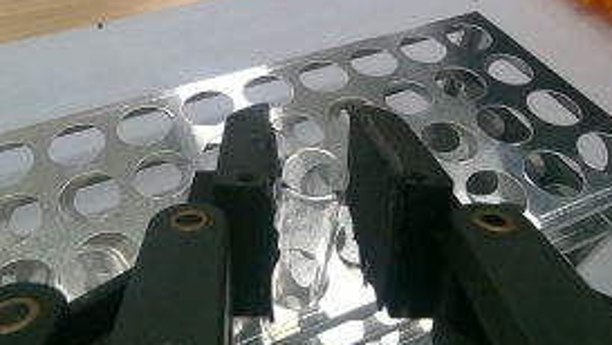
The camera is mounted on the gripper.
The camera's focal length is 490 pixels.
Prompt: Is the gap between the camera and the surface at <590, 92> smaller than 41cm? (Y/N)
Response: Y

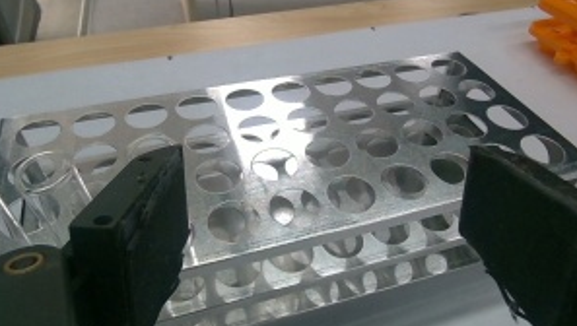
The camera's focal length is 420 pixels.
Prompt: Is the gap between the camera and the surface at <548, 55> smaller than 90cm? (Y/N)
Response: Y

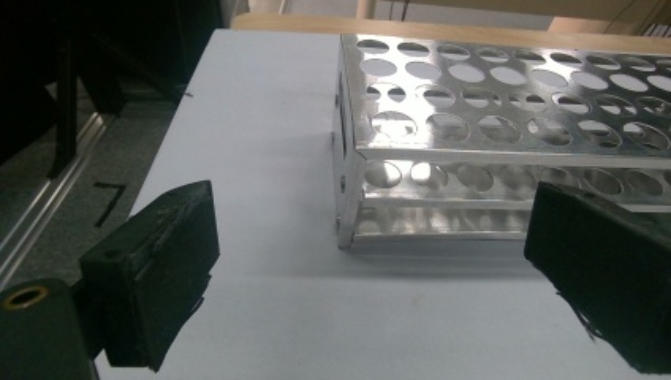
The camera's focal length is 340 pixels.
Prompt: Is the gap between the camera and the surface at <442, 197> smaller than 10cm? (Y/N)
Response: N

